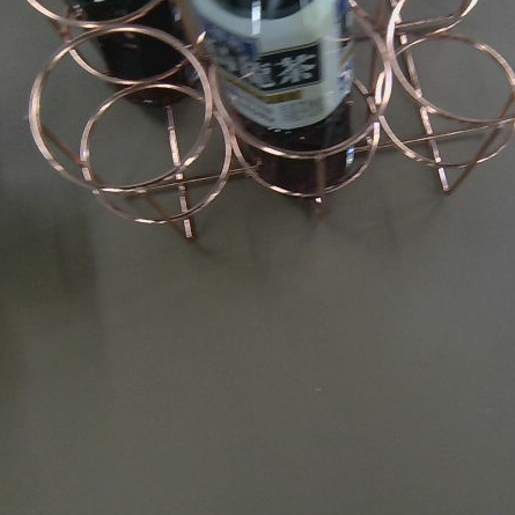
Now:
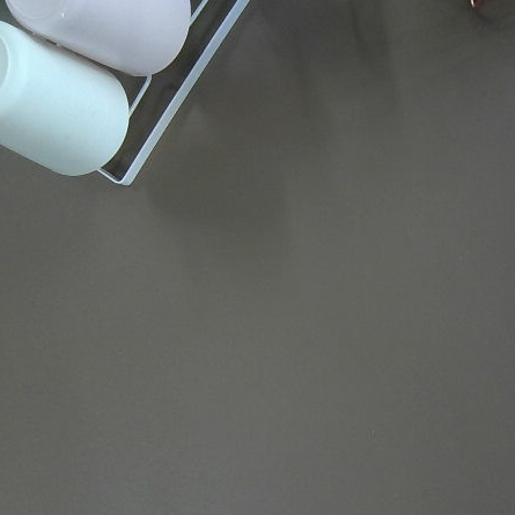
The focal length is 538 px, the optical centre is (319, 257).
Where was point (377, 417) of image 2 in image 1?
out of view
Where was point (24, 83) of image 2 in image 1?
out of view
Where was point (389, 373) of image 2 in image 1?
out of view
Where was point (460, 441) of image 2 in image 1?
out of view
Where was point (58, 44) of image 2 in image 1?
out of view
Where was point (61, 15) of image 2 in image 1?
out of view
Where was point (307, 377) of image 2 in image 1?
out of view
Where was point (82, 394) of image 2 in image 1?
out of view
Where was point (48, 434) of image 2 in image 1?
out of view
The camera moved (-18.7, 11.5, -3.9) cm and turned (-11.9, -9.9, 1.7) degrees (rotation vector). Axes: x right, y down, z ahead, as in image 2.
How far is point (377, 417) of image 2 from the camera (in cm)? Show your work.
Same point in image 1: out of view, so can't triangulate
Estimated depth ≈ 41.3 cm
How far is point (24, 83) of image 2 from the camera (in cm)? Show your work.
Same point in image 1: out of view, so can't triangulate
Estimated depth ≈ 28.1 cm
